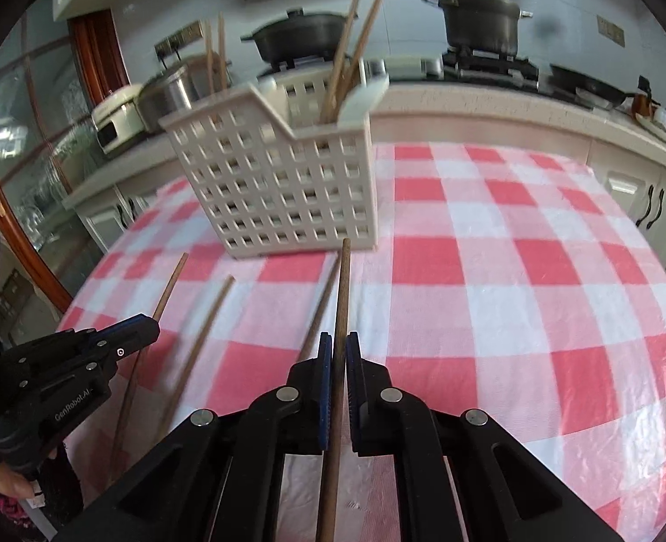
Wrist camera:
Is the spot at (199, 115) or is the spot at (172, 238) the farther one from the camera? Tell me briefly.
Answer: The spot at (172, 238) lies farther out.
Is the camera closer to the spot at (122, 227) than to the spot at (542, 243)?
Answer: No.
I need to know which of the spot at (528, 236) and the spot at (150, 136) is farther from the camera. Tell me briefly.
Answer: Probably the spot at (150, 136).
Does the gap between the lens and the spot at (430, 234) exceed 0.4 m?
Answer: No.
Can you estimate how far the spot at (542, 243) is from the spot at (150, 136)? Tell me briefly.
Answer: About 1.105 m.
